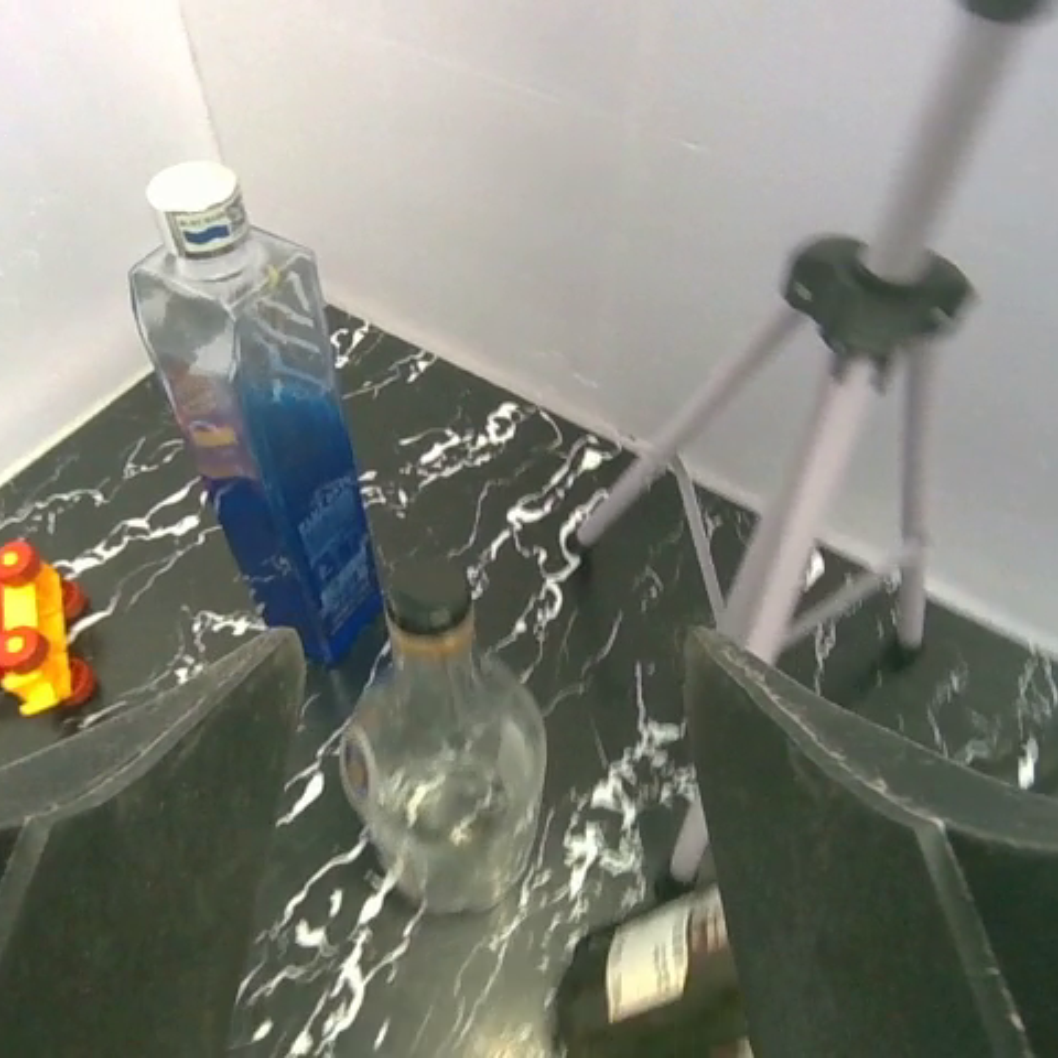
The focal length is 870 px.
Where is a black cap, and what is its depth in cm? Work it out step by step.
Pixel: (426, 594)
Edges: (386, 598), (470, 598)
Apparent size = 470 - 386 = 84 px
Real size: about 2.7 cm
Distance = focal length * real size / apparent size = 870 * 2.7 / 84 = 28.0 cm
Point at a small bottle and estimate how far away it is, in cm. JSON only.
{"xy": [225, 298], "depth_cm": 33.5}
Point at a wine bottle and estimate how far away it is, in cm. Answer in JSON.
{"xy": [646, 990], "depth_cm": 35.9}
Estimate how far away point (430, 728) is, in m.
0.331
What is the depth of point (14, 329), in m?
0.646
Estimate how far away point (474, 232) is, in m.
0.622
